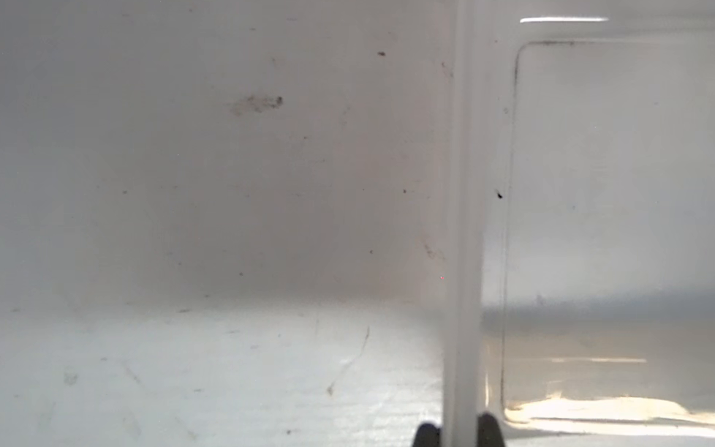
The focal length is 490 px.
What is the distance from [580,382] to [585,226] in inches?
1.71

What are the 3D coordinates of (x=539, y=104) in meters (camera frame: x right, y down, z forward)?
(0.050, -0.030, 0.125)

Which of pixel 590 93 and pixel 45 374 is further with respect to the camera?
pixel 45 374

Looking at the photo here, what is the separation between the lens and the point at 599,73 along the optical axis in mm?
121

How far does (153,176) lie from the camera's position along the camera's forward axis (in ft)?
0.452

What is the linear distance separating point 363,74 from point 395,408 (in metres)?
0.088

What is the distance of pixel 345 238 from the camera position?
0.138 m

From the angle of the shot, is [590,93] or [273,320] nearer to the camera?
[590,93]

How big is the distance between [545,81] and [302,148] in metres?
0.068

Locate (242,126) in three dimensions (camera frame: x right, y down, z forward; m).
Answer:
(-0.029, -0.024, 0.134)

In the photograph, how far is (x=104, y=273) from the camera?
14.3 cm

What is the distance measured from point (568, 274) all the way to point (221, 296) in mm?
95

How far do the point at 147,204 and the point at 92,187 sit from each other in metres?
0.014

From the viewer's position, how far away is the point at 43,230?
142 mm

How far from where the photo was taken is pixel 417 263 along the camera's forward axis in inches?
5.44

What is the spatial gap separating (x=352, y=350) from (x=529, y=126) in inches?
3.01

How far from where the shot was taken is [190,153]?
0.446ft

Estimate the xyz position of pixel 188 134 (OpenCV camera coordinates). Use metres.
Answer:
(-0.042, -0.022, 0.135)

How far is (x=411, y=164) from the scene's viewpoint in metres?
0.133

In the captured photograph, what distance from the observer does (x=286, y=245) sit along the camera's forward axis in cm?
13.9

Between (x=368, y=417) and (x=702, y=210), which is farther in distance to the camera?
(x=368, y=417)
